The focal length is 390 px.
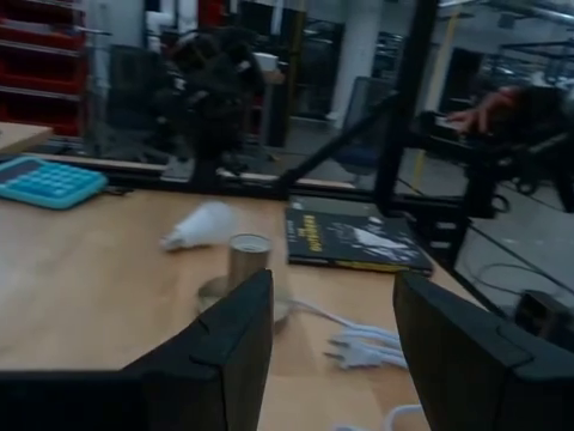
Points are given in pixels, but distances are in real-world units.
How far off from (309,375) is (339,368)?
0.03 meters

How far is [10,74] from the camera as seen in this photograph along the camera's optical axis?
244.2cm

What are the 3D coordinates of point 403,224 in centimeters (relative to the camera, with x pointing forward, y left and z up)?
(67.6, -20.6, -1.6)

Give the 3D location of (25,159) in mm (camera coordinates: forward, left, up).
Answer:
(642, 429, 91)

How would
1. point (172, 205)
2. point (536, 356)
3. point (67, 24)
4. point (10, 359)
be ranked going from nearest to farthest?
point (536, 356)
point (10, 359)
point (172, 205)
point (67, 24)

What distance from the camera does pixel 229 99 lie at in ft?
1.88

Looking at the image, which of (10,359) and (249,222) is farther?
(249,222)

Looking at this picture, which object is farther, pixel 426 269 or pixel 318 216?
pixel 318 216

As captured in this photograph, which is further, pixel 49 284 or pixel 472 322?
pixel 49 284

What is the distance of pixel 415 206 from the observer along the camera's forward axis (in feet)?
2.72

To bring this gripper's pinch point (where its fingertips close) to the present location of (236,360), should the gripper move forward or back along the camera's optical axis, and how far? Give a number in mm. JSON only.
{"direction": "back", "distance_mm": 44}

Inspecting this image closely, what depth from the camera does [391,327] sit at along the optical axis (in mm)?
406

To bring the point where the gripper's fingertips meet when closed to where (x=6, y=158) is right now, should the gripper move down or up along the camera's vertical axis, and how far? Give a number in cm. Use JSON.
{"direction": "up", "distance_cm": 12.9}

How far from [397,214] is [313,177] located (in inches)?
7.74

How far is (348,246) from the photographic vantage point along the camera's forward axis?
0.56 meters

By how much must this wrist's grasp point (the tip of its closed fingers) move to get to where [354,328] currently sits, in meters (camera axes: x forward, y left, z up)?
(0.280, -0.056, -0.095)

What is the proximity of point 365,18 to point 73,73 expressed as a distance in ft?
9.59

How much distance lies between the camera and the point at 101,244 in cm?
48.3

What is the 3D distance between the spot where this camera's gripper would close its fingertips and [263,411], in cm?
21.4

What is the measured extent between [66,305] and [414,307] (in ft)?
1.20

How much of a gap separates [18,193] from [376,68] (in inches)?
165.31

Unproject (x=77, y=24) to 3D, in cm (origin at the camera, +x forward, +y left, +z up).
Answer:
(254.1, 136.6, 124.4)

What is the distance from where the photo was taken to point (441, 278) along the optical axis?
52.9cm

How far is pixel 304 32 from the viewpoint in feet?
13.21

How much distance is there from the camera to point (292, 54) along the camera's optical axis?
4042mm

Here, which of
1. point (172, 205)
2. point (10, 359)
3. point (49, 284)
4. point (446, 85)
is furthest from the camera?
point (446, 85)

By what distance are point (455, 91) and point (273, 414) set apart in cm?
464.5
